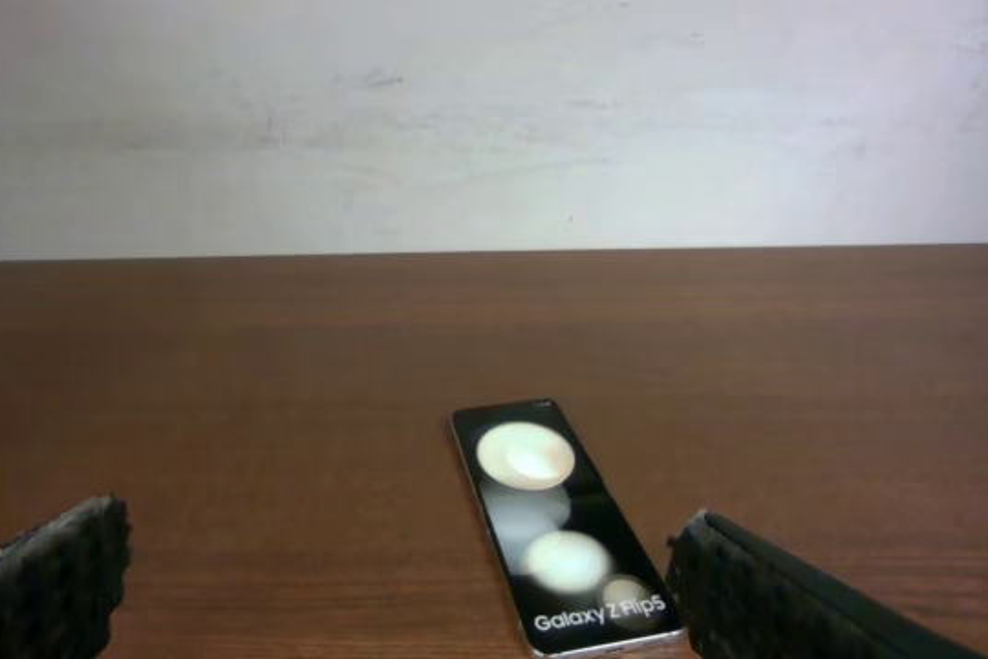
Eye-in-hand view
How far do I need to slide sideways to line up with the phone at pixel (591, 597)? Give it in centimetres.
8.1 cm to the right.
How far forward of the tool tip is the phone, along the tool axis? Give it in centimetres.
11.4 cm.
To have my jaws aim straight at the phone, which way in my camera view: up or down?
Down.
